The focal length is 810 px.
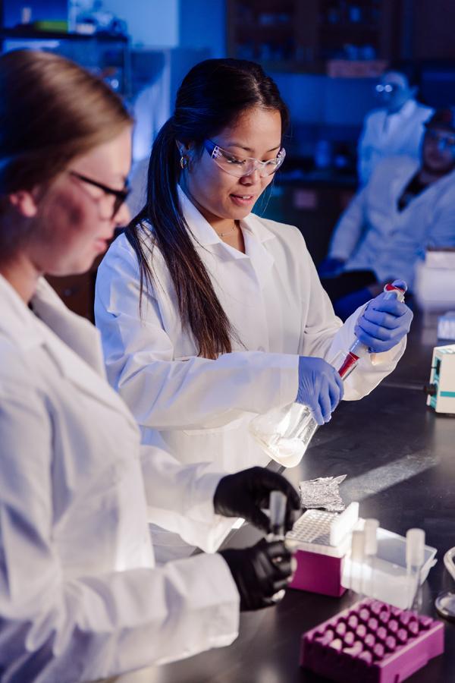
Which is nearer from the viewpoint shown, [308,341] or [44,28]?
[308,341]

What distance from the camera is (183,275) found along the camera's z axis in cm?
185

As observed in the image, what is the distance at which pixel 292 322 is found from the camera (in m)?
2.08

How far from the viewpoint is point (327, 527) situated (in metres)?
1.31

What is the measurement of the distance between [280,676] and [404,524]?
514 millimetres

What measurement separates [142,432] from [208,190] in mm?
579

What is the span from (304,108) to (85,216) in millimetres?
6548

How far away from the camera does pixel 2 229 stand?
0.96 m

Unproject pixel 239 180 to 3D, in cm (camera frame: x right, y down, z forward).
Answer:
(3, -36, 179)

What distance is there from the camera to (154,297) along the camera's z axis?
1.82m

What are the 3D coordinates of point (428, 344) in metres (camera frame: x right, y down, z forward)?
(0.72, 0.01, 2.90)

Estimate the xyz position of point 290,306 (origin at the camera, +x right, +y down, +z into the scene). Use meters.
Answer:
(0.16, -0.09, 2.07)

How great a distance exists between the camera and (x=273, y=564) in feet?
3.39

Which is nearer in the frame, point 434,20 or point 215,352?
point 215,352

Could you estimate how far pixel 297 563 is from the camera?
1.25m

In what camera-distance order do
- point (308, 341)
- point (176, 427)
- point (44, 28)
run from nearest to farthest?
1. point (176, 427)
2. point (308, 341)
3. point (44, 28)

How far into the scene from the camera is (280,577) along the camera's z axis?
40.6 inches

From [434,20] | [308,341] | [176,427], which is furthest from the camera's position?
[434,20]

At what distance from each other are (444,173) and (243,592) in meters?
3.93

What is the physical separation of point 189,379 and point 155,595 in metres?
0.74

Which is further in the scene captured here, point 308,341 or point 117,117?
point 308,341

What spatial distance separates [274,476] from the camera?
1185 mm

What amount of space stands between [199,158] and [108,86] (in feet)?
2.61
